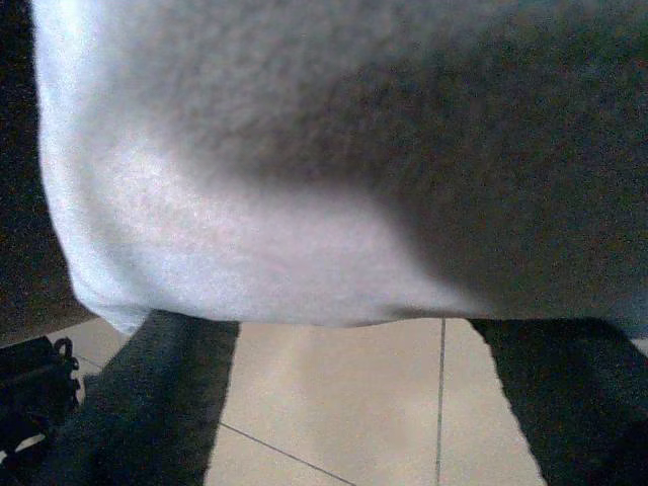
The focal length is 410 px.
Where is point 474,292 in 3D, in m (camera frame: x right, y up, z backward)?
(0.022, -0.007, -0.061)

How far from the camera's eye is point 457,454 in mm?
366

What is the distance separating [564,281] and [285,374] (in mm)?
454

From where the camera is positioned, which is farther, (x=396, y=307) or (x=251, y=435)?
(x=251, y=435)

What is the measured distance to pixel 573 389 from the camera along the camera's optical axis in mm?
65

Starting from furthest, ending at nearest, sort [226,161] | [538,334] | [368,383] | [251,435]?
1. [251,435]
2. [368,383]
3. [538,334]
4. [226,161]

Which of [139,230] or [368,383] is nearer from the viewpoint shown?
[139,230]

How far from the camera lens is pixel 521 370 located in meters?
0.08

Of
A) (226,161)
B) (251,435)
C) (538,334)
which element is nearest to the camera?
(226,161)

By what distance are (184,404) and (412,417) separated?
36.5 cm

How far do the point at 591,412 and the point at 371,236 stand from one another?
4.3cm

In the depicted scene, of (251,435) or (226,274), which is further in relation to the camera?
(251,435)

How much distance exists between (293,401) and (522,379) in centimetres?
44.0

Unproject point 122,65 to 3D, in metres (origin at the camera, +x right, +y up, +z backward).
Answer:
(-0.025, 0.022, -0.051)

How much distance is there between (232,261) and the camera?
0.197ft

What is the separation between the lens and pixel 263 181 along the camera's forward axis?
0.05 meters

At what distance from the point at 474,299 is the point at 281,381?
1.499 feet

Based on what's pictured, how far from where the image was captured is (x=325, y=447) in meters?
0.47

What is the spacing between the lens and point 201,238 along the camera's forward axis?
58 millimetres

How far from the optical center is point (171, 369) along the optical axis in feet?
0.22

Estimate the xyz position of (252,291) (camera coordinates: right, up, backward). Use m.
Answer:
(-0.012, -0.007, -0.065)

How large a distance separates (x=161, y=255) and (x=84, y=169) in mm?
16

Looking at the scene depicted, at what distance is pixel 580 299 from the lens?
0.06m
